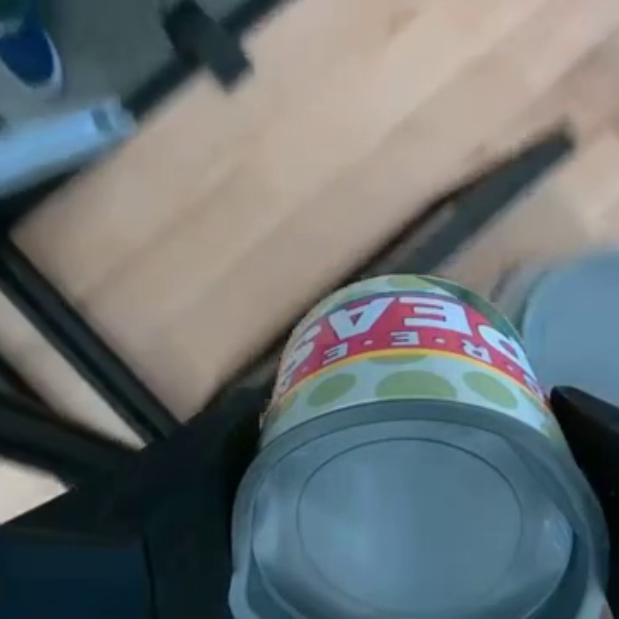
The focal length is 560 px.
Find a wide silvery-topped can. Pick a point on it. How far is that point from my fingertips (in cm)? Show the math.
Where the fingertips would meet: pixel (410, 407), depth ≈ 10.9 cm
Wide silvery-topped can: pixel (420, 514), depth ≈ 8.9 cm
Forward = object depth − fingertip depth = 8.9 − 10.9 = -2.0 cm
Right of the fingertips ≈ 0.0 cm
Down from the fingertips ≈ 1.4 cm
Distance = √(forward² + right² + down²) = √((-2.0)² + 0.0² + 1.4²) = 2.4 cm
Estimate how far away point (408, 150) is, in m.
0.374
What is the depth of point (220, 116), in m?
0.359
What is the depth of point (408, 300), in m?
0.106
